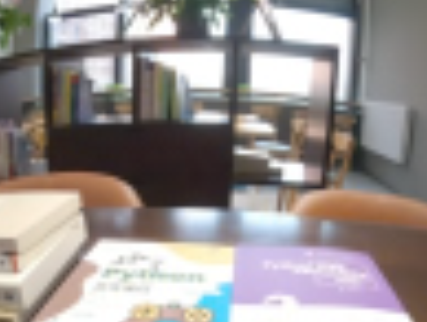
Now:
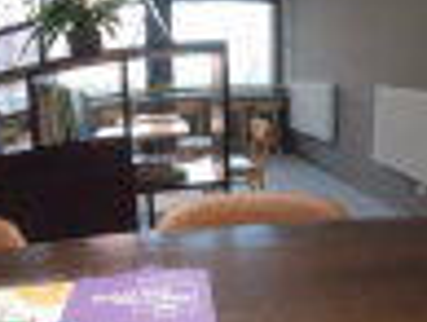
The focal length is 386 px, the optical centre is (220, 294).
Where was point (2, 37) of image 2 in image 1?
[78, 18]
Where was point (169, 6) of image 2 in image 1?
[251, 9]
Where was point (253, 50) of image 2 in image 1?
hidden
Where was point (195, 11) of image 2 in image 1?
[277, 17]
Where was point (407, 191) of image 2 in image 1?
out of view
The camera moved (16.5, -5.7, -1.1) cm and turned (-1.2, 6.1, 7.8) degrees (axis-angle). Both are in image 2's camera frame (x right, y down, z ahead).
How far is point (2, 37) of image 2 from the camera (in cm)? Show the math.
In image 1: (78, 18)
Lens distortion: too large to triangulate
Estimated depth ≈ 435.3 cm
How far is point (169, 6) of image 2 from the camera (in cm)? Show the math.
In image 1: (251, 9)
Lens distortion: too large to triangulate
Estimated depth ≈ 457.8 cm
